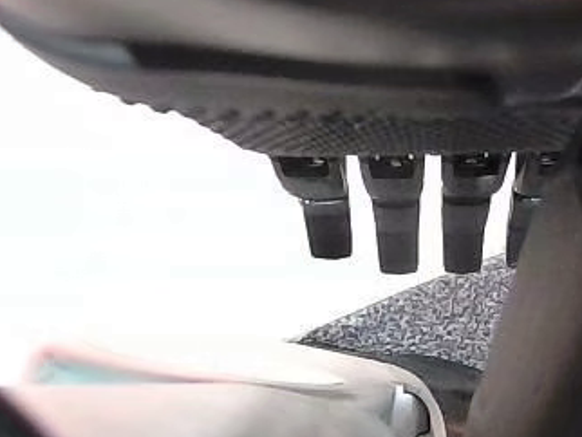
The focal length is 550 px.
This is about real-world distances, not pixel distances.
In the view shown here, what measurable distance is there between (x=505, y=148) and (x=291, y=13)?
0.039 m

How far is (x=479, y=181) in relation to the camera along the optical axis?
124mm

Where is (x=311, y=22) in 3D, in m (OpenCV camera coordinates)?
(0.002, -0.019, 0.059)

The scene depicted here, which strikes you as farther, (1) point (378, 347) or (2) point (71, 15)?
(1) point (378, 347)

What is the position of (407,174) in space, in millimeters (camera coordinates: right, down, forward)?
(28, -11, 132)

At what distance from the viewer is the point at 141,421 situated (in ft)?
0.370

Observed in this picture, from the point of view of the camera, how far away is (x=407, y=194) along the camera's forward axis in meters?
0.142

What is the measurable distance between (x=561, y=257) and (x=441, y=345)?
40.7cm

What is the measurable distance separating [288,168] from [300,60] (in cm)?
6.6

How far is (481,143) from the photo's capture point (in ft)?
0.262

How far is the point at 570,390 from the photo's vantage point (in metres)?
0.052

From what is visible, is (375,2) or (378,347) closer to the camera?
(375,2)

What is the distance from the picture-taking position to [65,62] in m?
0.073

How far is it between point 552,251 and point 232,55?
0.041 m

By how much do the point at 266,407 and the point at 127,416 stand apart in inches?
1.04

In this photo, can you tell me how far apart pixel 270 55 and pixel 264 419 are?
79mm

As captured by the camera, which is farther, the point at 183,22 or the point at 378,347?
the point at 378,347

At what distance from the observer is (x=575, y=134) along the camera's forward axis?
0.061 m

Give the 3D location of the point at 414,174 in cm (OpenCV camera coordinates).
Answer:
(3.0, -1.1, 13.3)

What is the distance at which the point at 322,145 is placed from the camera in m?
0.089

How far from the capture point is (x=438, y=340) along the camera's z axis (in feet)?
1.441
